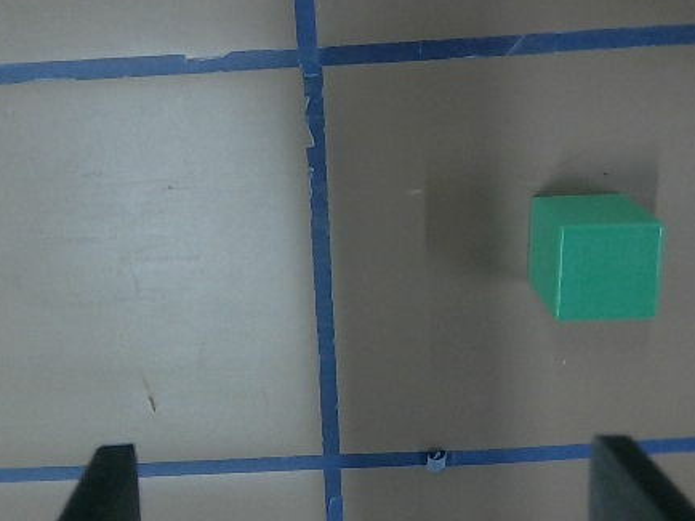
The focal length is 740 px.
Tell me the sideways distance I'd have to cover to line up with the green block. Measure in inches. Use a full sentence. -> Relative to the jaws, the side-to-side position of the green block is 4.9 inches right.
Up or down, in the image from the gripper's camera, to point the fingers at the green block? Use a full sentence. -> In the camera picture, the jaws need to travel toward the green block by going up.
gripper pushed 20 inches where it points... still short of the green block? (Y/N) -> N
